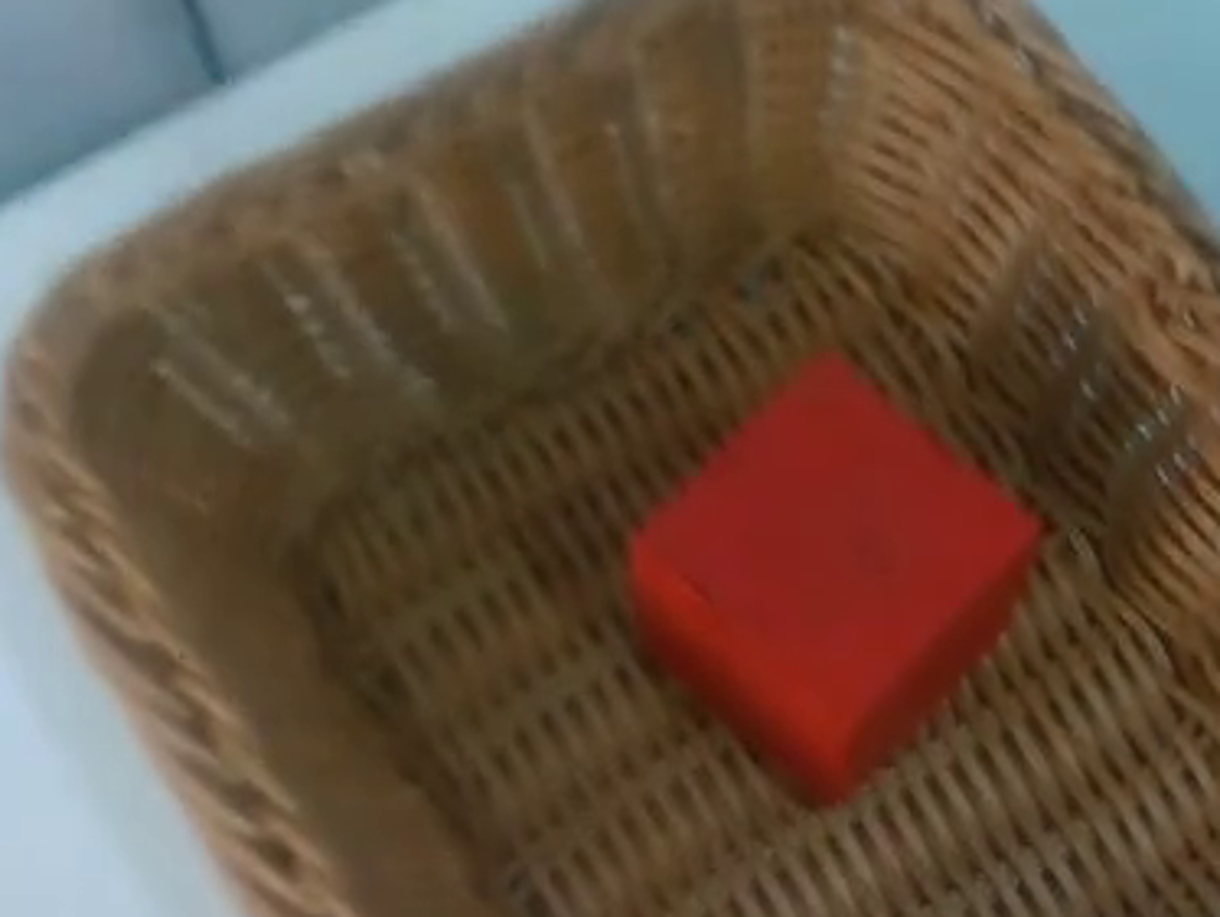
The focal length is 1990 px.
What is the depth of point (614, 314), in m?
0.395
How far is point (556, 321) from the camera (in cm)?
38.8
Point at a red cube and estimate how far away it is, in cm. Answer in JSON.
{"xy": [839, 566], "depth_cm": 32.8}
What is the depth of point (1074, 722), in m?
0.376
